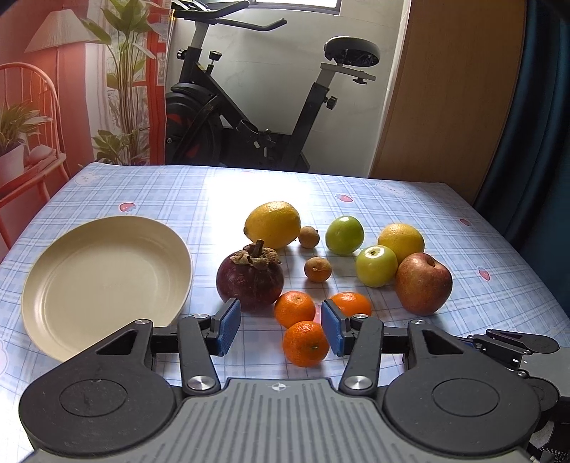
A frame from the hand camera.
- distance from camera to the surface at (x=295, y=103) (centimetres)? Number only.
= 97.3
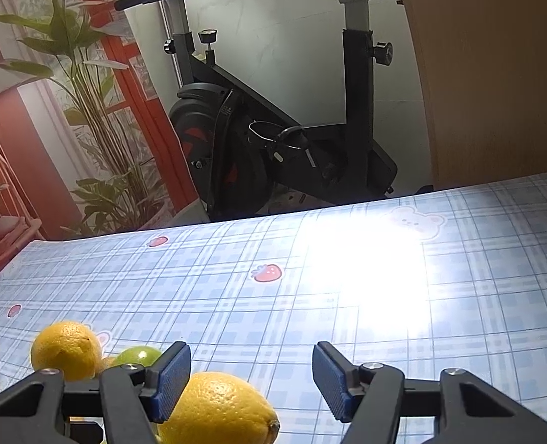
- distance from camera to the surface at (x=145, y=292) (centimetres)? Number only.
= 33.2
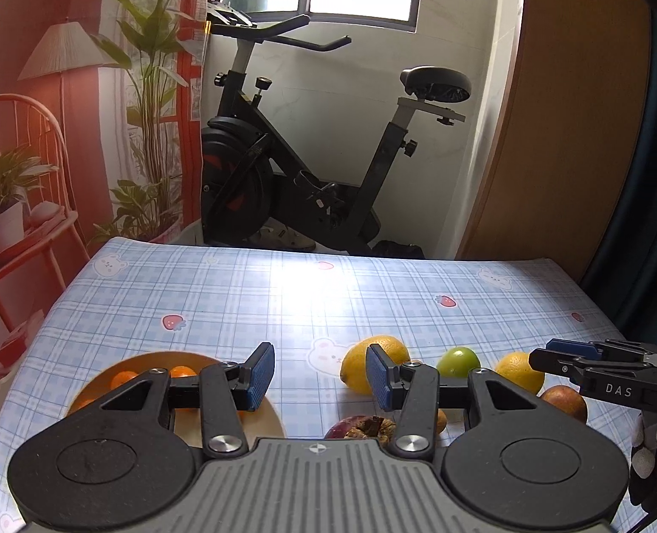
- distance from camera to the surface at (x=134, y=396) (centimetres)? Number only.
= 7.3
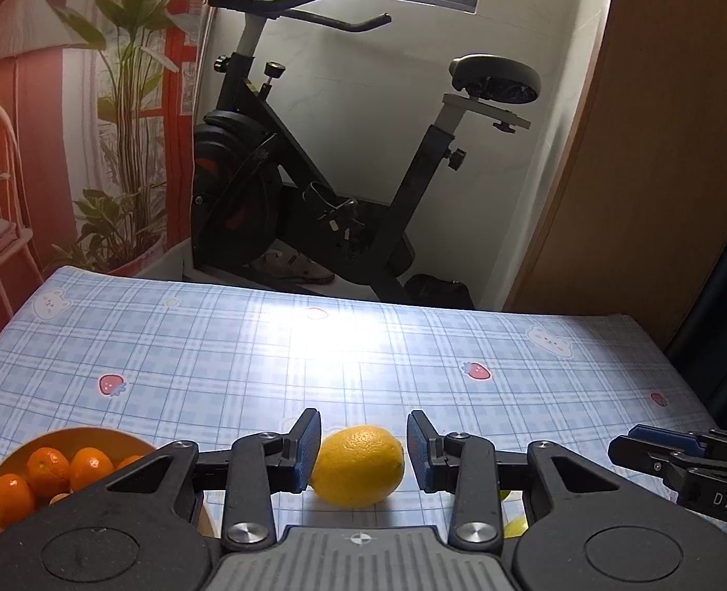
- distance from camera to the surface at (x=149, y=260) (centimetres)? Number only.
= 78.9
